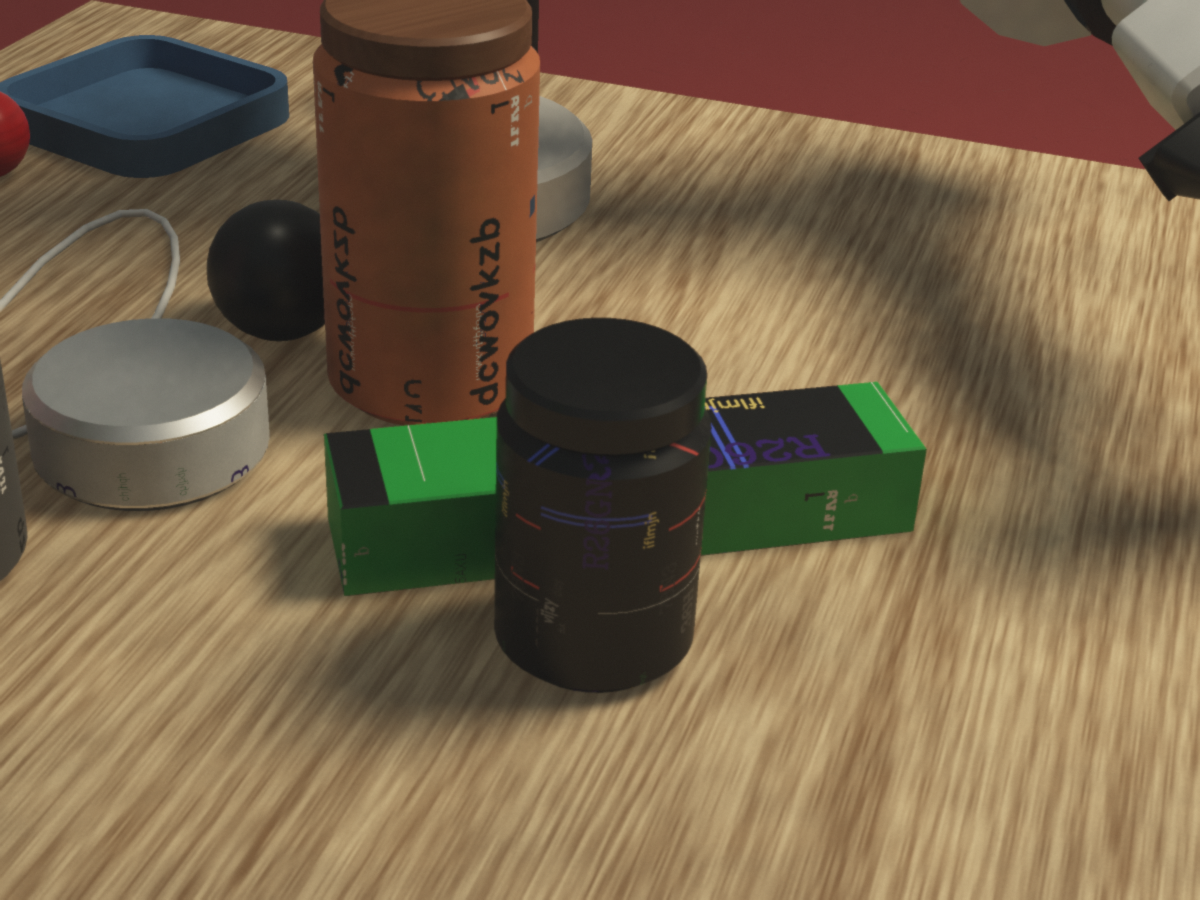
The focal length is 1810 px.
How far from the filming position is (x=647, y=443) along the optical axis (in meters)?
0.513

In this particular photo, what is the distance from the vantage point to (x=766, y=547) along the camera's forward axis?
630 millimetres

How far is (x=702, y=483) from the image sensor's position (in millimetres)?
538

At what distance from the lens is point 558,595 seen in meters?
0.538

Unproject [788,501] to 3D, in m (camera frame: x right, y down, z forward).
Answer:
(0.065, 0.018, 0.622)

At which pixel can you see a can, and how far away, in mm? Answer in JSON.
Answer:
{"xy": [146, 414], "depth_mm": 623}

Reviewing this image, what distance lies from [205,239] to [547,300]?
16.2cm

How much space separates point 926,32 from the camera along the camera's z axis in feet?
9.608

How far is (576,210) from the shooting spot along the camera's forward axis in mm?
838

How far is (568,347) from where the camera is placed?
1.758ft

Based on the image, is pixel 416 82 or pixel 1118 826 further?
pixel 416 82

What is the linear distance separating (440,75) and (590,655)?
20.6cm

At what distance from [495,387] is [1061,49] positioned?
94.97 inches

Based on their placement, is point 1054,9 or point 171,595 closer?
point 171,595

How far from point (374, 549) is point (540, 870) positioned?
0.137 metres

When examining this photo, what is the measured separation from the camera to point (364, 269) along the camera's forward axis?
2.143ft

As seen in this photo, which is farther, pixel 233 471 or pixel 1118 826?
pixel 233 471

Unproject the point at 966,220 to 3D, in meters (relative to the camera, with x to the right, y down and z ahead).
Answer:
(0.175, -0.110, 0.866)

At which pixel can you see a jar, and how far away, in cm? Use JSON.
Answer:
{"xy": [426, 201], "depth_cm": 63.3}
